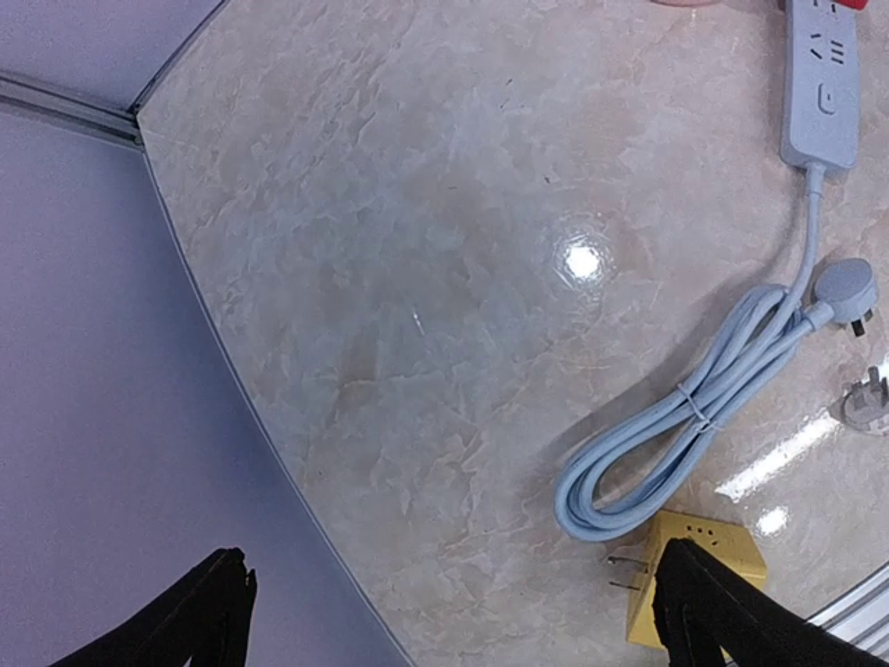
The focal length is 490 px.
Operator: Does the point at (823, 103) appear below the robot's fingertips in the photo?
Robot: No.
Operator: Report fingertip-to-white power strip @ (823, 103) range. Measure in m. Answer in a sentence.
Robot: The gap between the jaw tips and the white power strip @ (823, 103) is about 0.289m.
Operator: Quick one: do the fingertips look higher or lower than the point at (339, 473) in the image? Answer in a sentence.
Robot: In the image, the fingertips appear lower than the point at (339, 473).
